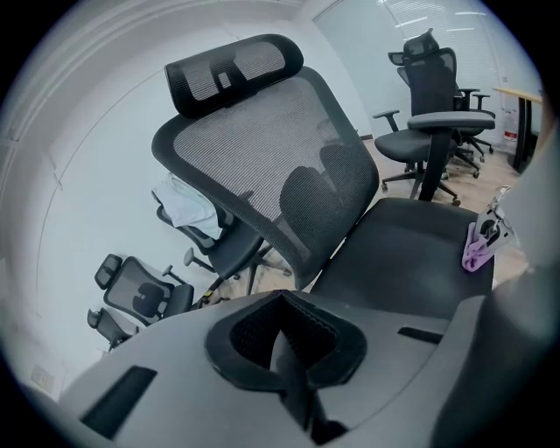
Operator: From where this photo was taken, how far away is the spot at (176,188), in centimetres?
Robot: 90.3 cm
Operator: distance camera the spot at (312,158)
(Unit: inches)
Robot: 12.2 in
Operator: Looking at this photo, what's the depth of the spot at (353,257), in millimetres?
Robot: 389 mm
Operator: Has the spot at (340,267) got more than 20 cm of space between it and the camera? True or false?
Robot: true
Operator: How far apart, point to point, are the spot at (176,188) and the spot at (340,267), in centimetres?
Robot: 123.6 cm
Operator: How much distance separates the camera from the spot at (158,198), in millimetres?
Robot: 839 mm
